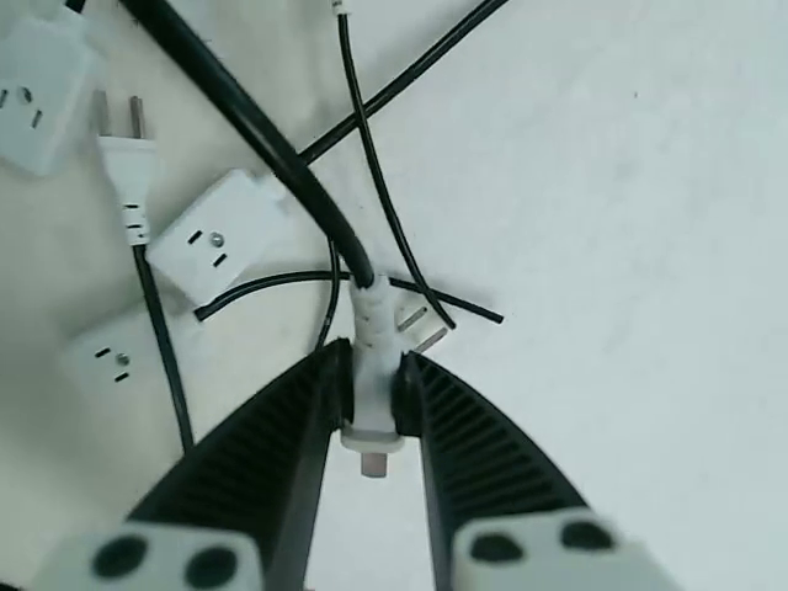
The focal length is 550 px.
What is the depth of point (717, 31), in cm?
20.8
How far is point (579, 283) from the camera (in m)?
0.236
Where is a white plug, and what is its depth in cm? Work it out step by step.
Location: (223, 234)
Endpoints: (195, 202), (253, 262)
Span in pixels = sqrt((253 - 195)^2 + (262 - 202)^2) = 83 px
Physical span ≈ 2.9 cm
Distance from the camera = focal length * physical span / span in pixels = 550 * 2.9 / 83 = 19.2 cm
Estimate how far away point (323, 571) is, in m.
0.272
